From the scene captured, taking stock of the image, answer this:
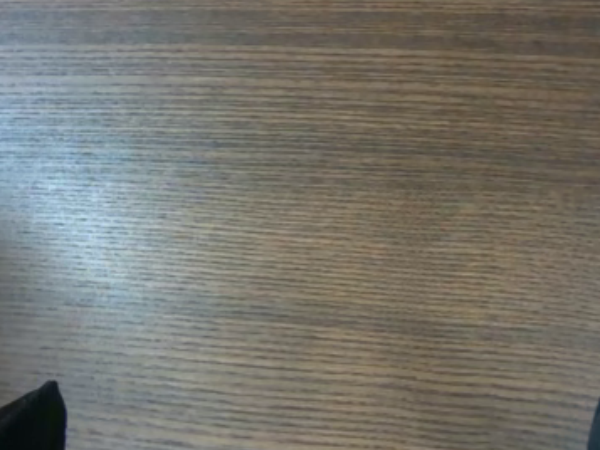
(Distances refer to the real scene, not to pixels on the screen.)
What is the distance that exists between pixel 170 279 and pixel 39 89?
0.092 m

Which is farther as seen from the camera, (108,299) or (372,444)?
(108,299)

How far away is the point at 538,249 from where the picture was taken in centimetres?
18.0

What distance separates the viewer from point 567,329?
0.176 m

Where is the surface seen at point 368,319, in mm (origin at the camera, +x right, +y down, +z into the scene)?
(24, 33, 187)

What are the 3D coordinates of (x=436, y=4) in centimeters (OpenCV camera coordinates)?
(4.9, -8.0, 19.3)

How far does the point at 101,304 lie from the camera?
0.672 feet

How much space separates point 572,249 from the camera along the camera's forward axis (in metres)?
0.178

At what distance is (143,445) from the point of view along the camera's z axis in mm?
197

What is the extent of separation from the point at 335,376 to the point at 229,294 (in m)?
0.047

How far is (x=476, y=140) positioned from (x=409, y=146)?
23mm

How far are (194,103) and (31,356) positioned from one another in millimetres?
112

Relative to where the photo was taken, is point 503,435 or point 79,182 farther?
point 79,182

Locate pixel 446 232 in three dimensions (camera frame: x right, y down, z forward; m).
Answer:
(0.050, 0.003, 0.185)

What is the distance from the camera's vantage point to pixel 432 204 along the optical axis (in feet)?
0.614

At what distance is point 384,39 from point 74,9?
0.402 feet

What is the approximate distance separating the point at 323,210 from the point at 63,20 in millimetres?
129

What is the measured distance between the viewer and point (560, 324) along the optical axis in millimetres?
176

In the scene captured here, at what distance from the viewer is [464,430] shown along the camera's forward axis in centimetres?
17.9

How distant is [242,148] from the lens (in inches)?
7.89
